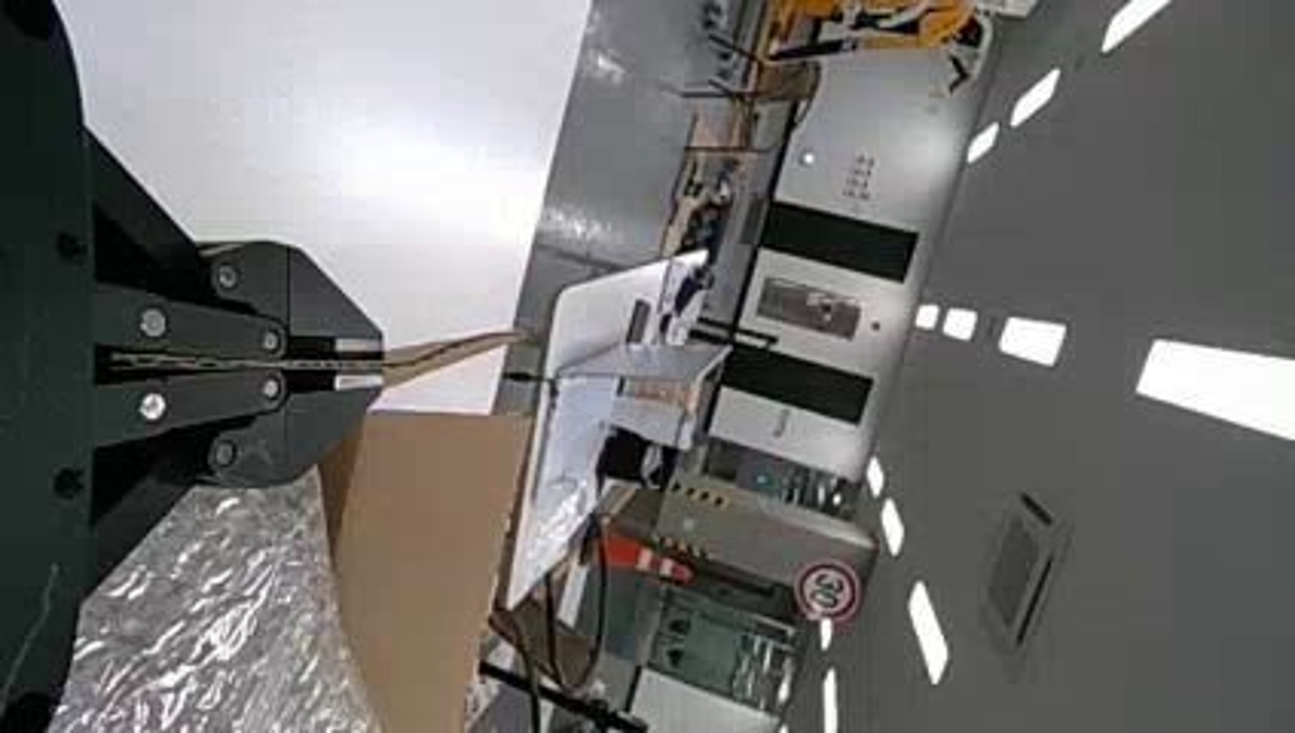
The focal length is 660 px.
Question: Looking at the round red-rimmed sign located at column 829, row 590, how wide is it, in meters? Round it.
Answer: Something like 0.46 m.

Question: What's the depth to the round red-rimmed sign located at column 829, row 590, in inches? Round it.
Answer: That's 190 in.

